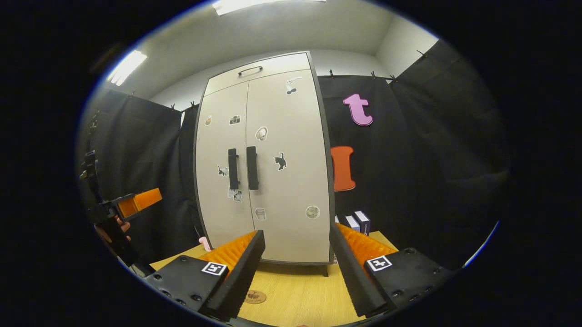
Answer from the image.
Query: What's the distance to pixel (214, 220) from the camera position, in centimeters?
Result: 49.4 centimeters
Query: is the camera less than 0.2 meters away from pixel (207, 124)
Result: no
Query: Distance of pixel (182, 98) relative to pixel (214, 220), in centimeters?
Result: 212.2 centimeters
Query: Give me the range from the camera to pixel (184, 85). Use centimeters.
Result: 152.3 centimeters
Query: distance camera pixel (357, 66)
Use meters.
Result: 1.138 meters
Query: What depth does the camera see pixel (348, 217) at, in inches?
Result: 25.7 inches
